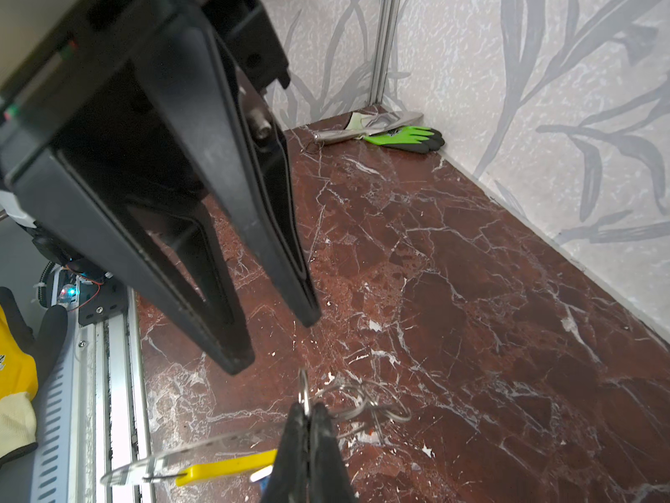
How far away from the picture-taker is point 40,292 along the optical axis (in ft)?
1.398

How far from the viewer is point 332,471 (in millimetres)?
65

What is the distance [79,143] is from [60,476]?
0.439m

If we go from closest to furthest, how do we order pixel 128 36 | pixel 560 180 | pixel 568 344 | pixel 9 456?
pixel 128 36 → pixel 9 456 → pixel 568 344 → pixel 560 180

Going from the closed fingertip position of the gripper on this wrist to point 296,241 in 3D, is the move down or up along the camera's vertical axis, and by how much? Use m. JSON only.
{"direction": "up", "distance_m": 0.054}

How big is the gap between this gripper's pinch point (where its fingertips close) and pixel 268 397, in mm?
320

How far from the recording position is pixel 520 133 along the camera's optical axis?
58.5 centimetres

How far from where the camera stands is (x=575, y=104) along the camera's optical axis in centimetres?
50.1

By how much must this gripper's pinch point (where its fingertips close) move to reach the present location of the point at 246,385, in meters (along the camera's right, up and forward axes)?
(-0.113, -0.123, 0.285)

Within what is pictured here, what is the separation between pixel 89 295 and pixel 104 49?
512mm

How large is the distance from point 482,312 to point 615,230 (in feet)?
0.831

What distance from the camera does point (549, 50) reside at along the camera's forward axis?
0.506m

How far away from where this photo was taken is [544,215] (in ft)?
1.954

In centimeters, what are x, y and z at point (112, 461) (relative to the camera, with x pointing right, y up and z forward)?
(-27.4, -24.1, 31.6)

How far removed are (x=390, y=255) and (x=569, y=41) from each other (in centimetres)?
40.7

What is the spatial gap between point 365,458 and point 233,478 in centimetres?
15.9

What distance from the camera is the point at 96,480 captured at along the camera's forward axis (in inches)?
11.89

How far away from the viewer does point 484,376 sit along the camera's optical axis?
1.361ft

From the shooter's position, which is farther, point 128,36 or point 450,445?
point 450,445

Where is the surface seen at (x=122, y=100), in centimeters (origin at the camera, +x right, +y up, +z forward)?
(-6.0, 4.0, 7.4)

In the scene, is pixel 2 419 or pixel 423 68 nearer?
pixel 2 419

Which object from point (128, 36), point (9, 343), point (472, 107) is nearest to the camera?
point (128, 36)

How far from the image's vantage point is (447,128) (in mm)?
722

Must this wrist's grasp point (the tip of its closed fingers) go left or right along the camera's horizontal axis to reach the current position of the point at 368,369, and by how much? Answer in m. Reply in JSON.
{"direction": "right", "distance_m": 0.056}

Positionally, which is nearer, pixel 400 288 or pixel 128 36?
pixel 128 36

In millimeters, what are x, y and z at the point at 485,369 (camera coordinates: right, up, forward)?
(206, -155, 420)

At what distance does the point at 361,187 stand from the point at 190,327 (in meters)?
0.580
